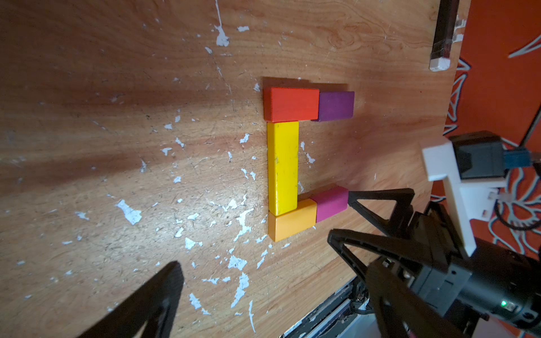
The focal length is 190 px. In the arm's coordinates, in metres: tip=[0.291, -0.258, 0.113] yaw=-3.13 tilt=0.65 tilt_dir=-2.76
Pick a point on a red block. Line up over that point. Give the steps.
Red block: at (291, 103)
Where the gripper would land: (212, 202)
Gap right in the picture ≈ 0.075 m
Gap up in the picture ≈ 0.080 m
Picture right, in the arm's axes = (cos(yaw), sin(yaw)) = (cos(-3.13), sin(-3.13)) = (-1.000, -0.012)
Picture up, in the arm's axes = (-sin(yaw), cos(yaw)) = (0.012, -1.000)
Move = gap right × picture right + gap up × picture up = 0.075 × (-1.000, -0.012) + 0.080 × (0.012, -1.000) = (-0.074, -0.081) m
New position = tip + move = (0.291, -0.258) + (-0.074, -0.081) = (0.217, -0.339) m
Distance to move = √((-0.074)² + (-0.081)²) = 0.110 m
Lined up to begin with (within 0.02 m)? 0.110 ≥ 0.02, so no
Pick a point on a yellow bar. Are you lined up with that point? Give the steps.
Yellow bar: at (282, 166)
Where the gripper would land: (212, 202)
Gap right in the picture ≈ 0.066 m
Gap up in the picture ≈ 0.024 m
Picture right, in the arm's axes = (cos(yaw), sin(yaw)) = (cos(-3.13), sin(-3.13)) = (-1.000, -0.012)
Picture up, in the arm's axes = (-sin(yaw), cos(yaw)) = (0.012, -1.000)
Move = gap right × picture right + gap up × picture up = 0.066 × (-1.000, -0.012) + 0.024 × (0.012, -1.000) = (-0.066, -0.025) m
New position = tip + move = (0.291, -0.258) + (-0.066, -0.025) = (0.225, -0.283) m
Distance to move = √((-0.066)² + (-0.025)²) = 0.071 m
Lined up (within 0.02 m)? 0.071 ≥ 0.02, so no
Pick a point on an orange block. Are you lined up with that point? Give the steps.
Orange block: at (293, 224)
Where the gripper would land: (212, 202)
Gap right in the picture ≈ 0.082 m
Gap up in the picture ≈ -0.041 m
Picture right, in the arm's axes = (cos(yaw), sin(yaw)) = (cos(-3.13), sin(-3.13)) = (-1.000, -0.012)
Picture up, in the arm's axes = (-sin(yaw), cos(yaw)) = (0.012, -1.000)
Move = gap right × picture right + gap up × picture up = 0.082 × (-1.000, -0.012) + (-0.041) × (0.012, -1.000) = (-0.082, 0.040) m
New position = tip + move = (0.291, -0.258) + (-0.082, 0.040) = (0.209, -0.218) m
Distance to move = √((-0.082)² + 0.040²) = 0.091 m
Lined up (within 0.02 m)? 0.091 ≥ 0.02, so no
